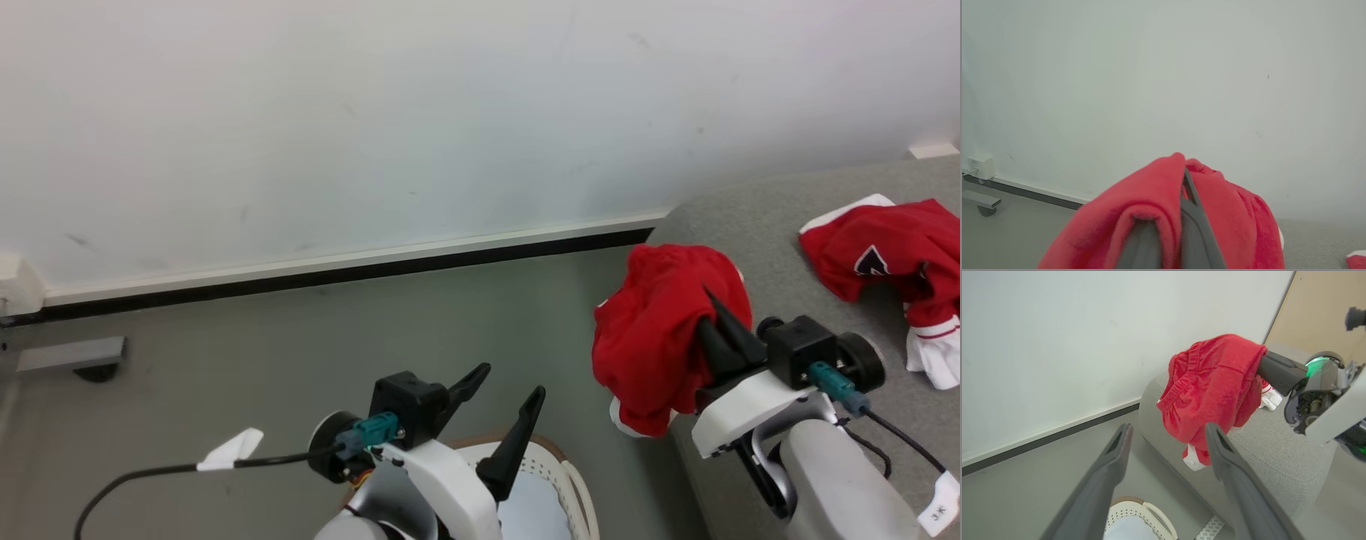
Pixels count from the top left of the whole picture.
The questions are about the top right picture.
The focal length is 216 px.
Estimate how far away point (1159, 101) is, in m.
0.647
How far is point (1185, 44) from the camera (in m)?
0.573
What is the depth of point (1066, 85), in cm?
69.0
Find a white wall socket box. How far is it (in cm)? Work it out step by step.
Location: (981, 164)
Opposite edges: (979, 152), (984, 179)
Apparent size = √((984 − 979)² + (179 − 152)²) = 27 px
Physical size ≈ 11.4 cm
Depth = focal length × physical size / apparent size = 216 × 11.4 / 27 = 91.2 cm
